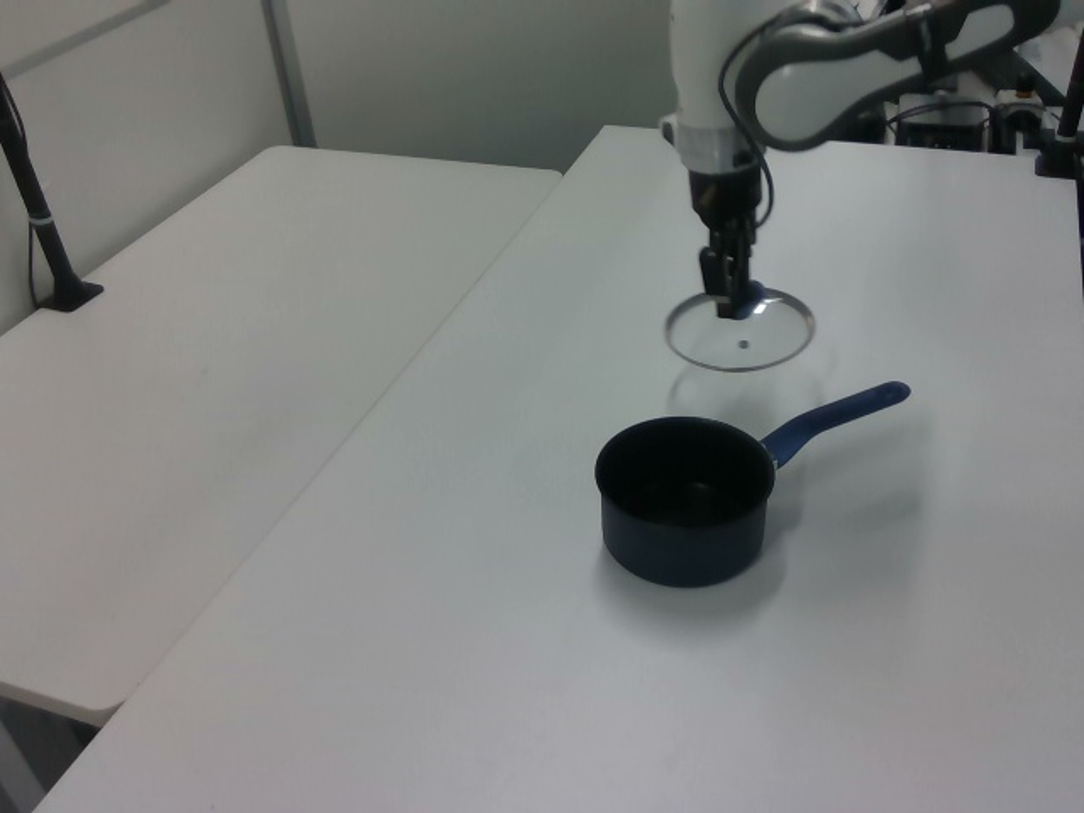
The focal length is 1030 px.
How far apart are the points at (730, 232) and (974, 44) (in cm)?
31.3
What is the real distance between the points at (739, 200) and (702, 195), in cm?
3.8
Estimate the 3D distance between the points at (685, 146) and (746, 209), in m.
0.091
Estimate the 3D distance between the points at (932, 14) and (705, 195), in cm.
29.2
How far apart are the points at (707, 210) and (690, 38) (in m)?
0.181
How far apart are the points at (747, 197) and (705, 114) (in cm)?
10.4
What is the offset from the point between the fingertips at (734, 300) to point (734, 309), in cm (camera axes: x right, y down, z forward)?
-0.7, 1.3, -3.5
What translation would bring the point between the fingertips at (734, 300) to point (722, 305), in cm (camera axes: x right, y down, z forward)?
-2.0, 1.0, -4.0
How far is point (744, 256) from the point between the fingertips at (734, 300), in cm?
5.0
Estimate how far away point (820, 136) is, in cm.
89.5
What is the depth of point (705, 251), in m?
1.067
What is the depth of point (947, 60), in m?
0.839
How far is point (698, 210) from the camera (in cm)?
107.9
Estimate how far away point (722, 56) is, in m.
0.956
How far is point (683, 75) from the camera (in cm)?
98.4
